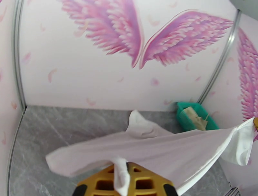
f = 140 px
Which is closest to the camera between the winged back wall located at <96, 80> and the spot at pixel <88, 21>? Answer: Between the spot at pixel <88, 21> and the winged back wall located at <96, 80>, the nearer to the camera turns out to be the spot at pixel <88, 21>.
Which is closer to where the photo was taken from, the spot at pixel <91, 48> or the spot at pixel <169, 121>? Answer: Between the spot at pixel <91, 48> and the spot at pixel <169, 121>, the lens is nearest to the spot at pixel <91, 48>.
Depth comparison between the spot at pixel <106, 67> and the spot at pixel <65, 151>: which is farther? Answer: As for the spot at pixel <106, 67> and the spot at pixel <65, 151>, the farther away is the spot at pixel <106, 67>.
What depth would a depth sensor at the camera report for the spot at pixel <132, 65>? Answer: From the viewpoint of this photo, the spot at pixel <132, 65> is 64.0 cm away.
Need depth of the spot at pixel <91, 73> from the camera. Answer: Along the camera's viewing axis, the spot at pixel <91, 73> is 61.6 cm out.
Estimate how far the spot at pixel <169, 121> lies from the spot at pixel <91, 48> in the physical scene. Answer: Measured point to point, the spot at pixel <91, 48> and the spot at pixel <169, 121> are 62.6 cm apart.
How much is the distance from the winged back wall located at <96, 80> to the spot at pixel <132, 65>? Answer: Between the winged back wall located at <96, 80> and the spot at pixel <132, 65>, the distance is 19.0 cm.
